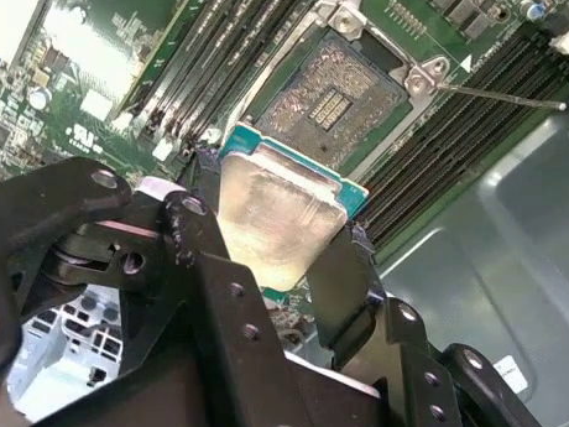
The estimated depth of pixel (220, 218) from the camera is 147 millimetres.
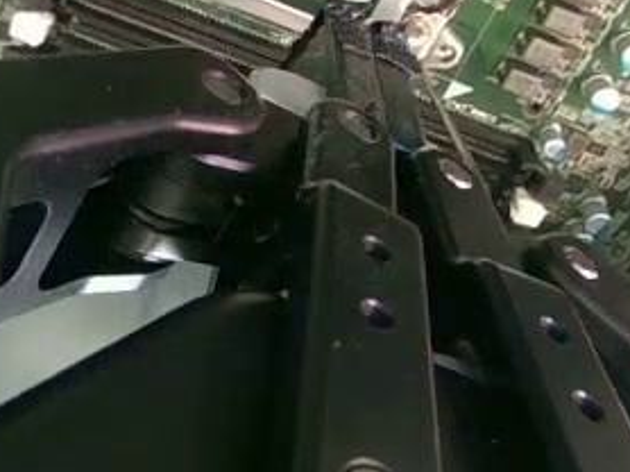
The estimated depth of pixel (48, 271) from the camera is 102 millimetres.
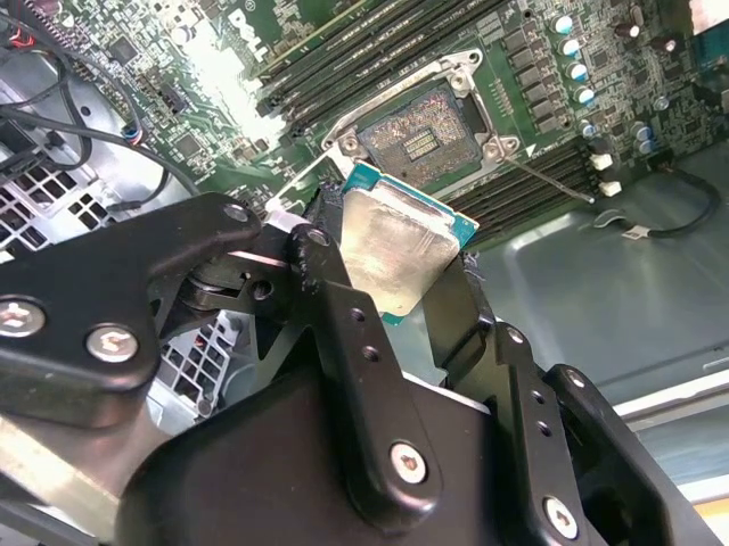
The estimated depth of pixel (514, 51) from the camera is 239 millimetres.
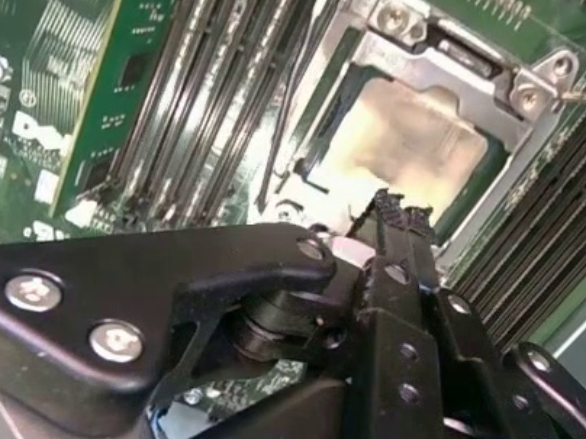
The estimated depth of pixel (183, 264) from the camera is 91 millimetres.
